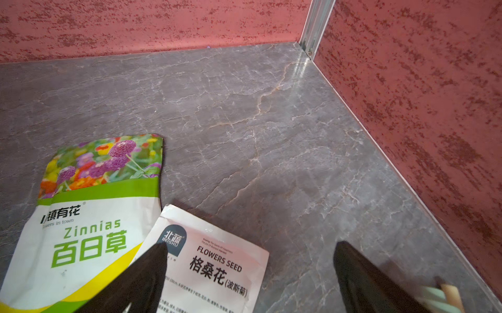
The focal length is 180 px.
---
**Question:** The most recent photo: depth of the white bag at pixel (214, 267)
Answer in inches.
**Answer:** 6.1

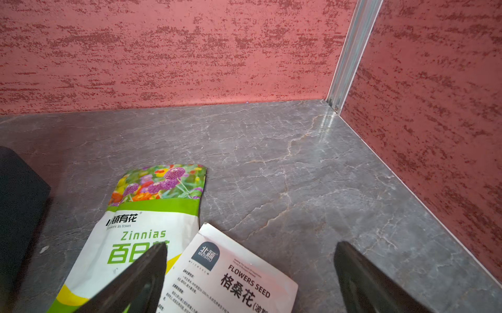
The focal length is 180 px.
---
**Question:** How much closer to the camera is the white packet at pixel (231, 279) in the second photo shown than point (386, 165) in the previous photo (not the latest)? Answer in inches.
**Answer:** 2.9

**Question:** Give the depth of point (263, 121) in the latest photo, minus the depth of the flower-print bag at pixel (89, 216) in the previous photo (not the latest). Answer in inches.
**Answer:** 7.9

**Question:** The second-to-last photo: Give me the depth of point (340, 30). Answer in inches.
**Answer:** 13.6

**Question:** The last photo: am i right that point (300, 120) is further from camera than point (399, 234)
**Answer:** yes

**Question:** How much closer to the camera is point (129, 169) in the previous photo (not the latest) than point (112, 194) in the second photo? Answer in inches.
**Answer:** 1.5

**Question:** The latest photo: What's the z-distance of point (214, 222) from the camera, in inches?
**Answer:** 8.4

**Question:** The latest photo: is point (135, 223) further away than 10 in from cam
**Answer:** no

